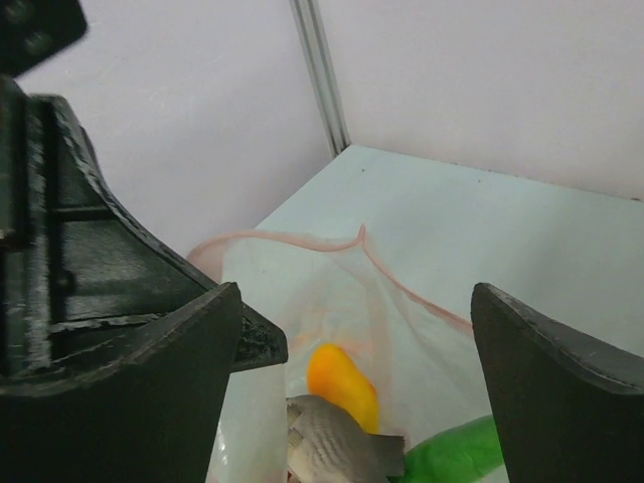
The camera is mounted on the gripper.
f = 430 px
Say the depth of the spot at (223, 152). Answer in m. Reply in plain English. In camera coordinates, the spot at (223, 152) has a depth of 0.693 m.
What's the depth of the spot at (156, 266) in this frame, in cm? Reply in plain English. From the lens, the spot at (156, 266) is about 16.0 cm away.
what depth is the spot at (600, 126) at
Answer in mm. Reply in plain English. Measured from the camera, the spot at (600, 126) is 525 mm away.
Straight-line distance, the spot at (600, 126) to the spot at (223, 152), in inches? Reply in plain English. The direct distance between the spot at (600, 126) and the spot at (223, 152) works out to 21.1 in.
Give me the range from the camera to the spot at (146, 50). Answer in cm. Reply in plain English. The distance between the lens and the spot at (146, 50) is 56.2 cm.
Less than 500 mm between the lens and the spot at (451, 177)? Nope.
